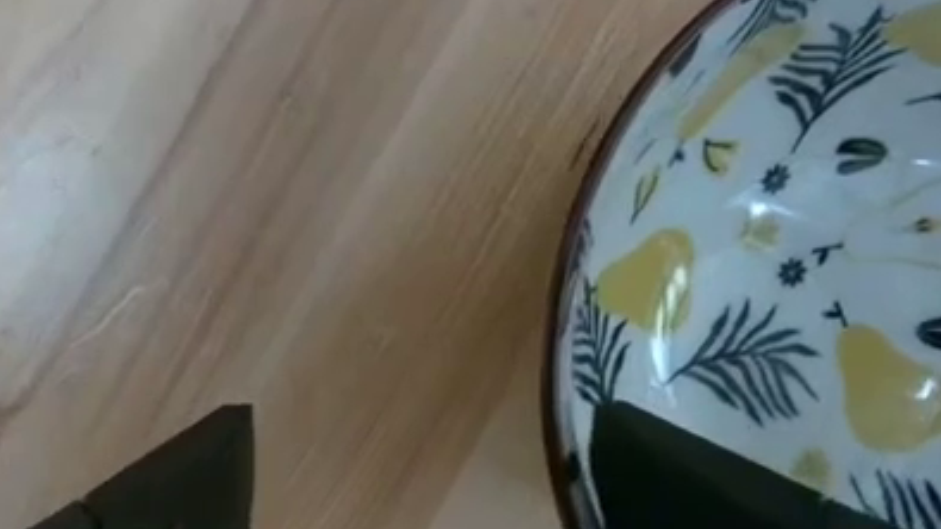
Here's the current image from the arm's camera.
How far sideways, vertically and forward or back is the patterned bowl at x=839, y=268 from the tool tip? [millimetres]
Right by 82 mm; up by 12 mm; forward by 45 mm
